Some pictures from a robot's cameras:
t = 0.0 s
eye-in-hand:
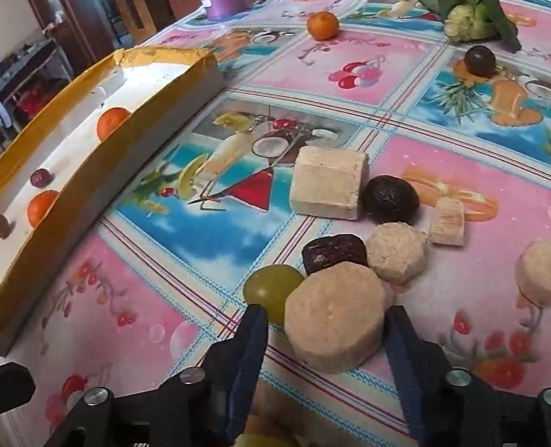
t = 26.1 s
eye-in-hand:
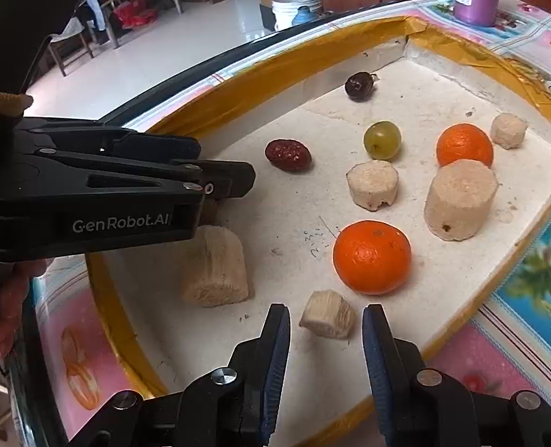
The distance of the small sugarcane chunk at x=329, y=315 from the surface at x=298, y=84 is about 172 millimeters.
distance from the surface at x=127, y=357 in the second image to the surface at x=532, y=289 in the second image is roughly 190 millimeters
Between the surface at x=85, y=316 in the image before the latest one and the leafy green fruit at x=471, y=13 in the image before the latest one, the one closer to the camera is the surface at x=85, y=316 in the image before the latest one.
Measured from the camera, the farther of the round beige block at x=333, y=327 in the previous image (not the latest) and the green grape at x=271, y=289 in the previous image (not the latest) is the green grape.
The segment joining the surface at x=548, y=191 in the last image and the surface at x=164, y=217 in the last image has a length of 213 millimeters.
